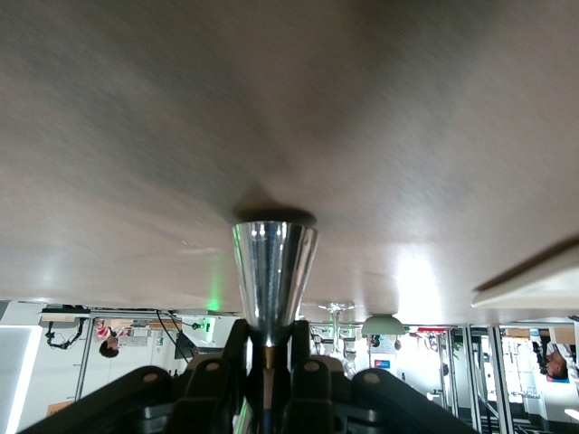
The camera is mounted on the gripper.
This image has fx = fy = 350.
The estimated distance from the silver cone-shaped metal cup at (273,262) to pixel (132,264) is 18.3 cm.
Out of pixel (509,188) and the silver cone-shaped metal cup at (273,262), the one further from the camera is the silver cone-shaped metal cup at (273,262).
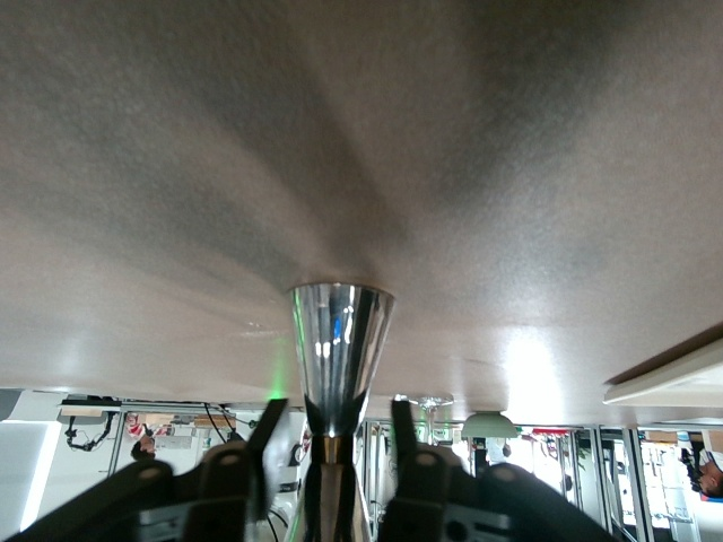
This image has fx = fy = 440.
The estimated distance from pixel (689,379) to the shiny metal cone-shaped cup at (339,328) is 19.1 cm.
Out of pixel (386,268) and pixel (443,197), the one further from the camera is pixel (386,268).
